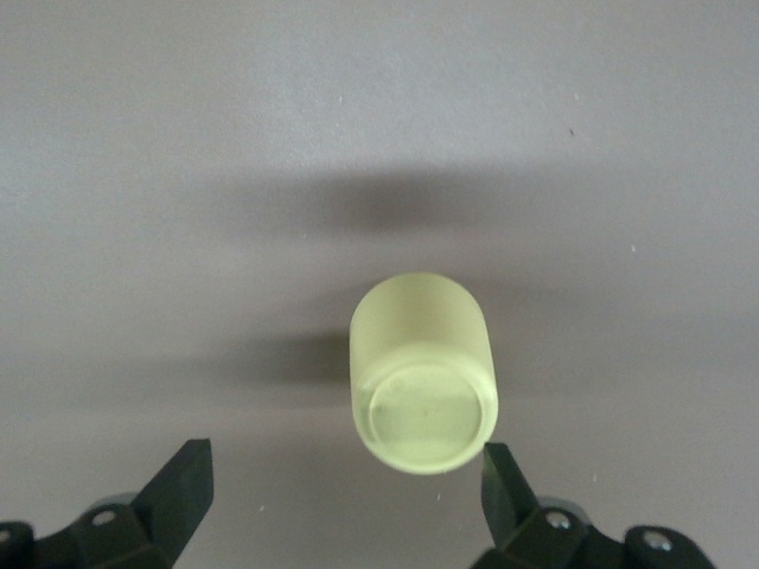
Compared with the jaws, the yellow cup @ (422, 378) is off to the right.
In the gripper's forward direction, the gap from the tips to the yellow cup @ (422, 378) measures 0.4 inches.
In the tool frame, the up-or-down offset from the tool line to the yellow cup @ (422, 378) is 1.0 inches up.
